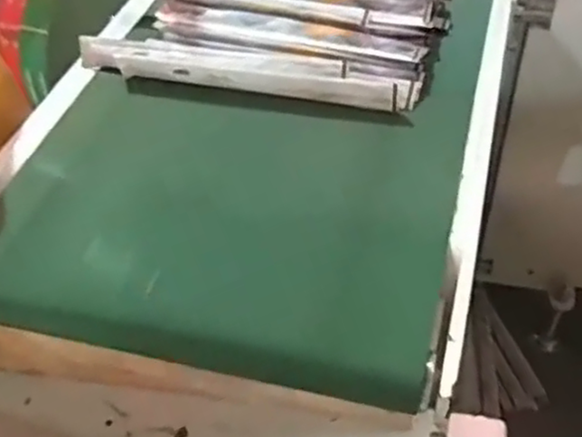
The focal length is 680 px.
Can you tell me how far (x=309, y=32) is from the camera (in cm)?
68.9

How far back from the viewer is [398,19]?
2.319 ft

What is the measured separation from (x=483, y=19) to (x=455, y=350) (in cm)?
42.4

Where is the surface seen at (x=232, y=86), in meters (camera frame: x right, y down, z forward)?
(-0.055, -0.125, 0.661)

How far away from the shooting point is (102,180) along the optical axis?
0.620 meters

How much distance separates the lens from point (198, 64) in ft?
2.211

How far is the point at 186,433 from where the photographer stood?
0.587 metres

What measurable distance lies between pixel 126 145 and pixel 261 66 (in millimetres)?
148

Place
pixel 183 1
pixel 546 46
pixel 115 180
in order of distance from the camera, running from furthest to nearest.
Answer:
pixel 546 46, pixel 183 1, pixel 115 180

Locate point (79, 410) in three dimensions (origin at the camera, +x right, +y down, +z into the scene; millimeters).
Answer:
(-190, 173, 610)

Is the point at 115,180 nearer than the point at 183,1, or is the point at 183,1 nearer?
the point at 115,180

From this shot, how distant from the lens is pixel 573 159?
0.922 meters

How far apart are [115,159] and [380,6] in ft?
1.032

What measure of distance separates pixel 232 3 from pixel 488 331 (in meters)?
0.729

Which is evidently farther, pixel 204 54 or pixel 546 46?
pixel 546 46

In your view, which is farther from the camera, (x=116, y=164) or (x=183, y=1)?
(x=183, y=1)

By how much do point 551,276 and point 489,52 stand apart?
1.706ft

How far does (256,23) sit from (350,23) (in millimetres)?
96

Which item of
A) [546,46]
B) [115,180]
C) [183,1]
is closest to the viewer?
[115,180]

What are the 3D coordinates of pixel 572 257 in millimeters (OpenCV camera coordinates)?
(442, 61, 1047)

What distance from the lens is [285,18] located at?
2.316ft

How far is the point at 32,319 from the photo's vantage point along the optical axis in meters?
0.534

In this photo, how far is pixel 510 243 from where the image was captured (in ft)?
3.535
